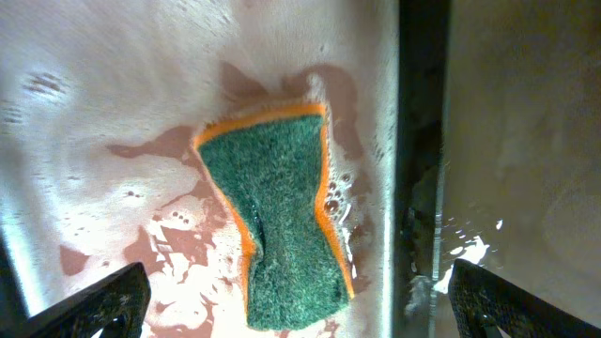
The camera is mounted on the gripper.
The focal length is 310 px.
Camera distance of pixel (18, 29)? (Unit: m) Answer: ~0.118 m.
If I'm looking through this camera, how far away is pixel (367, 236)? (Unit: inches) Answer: ~5.9 in.
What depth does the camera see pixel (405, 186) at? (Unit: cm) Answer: ~14.7 cm.
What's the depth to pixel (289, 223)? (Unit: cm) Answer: ~12.6 cm.
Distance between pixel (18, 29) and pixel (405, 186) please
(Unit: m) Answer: ~0.175 m.
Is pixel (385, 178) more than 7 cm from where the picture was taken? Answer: Yes.
